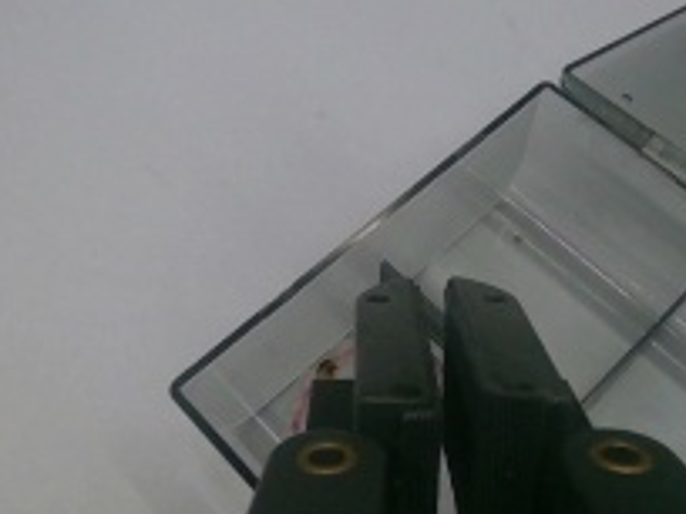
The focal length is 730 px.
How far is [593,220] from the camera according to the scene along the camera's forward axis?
21.7 cm

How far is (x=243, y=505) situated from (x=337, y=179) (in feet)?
0.338

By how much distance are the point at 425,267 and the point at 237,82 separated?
0.095 meters

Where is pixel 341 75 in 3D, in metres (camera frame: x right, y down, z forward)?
(0.000, -0.062, 0.254)

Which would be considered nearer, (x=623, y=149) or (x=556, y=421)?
(x=556, y=421)

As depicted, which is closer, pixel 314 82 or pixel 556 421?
pixel 556 421

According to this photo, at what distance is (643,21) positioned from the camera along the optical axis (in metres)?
0.265

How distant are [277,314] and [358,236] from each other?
26 millimetres

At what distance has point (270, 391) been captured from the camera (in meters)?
0.189

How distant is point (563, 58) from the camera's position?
256 mm

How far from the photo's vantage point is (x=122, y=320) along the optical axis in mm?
209

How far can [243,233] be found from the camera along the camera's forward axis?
22.3cm

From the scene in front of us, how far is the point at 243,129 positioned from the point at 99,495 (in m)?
0.122

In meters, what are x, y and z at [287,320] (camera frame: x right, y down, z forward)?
(-0.013, 0.015, 0.168)

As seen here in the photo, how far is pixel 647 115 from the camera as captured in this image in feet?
0.794

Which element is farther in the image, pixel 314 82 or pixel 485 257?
pixel 314 82

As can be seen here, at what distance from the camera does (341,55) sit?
259 millimetres

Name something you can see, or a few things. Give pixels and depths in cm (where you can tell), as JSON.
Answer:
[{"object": "ring", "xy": [327, 367]}, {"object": "box", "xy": [364, 233], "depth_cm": 16.8}]
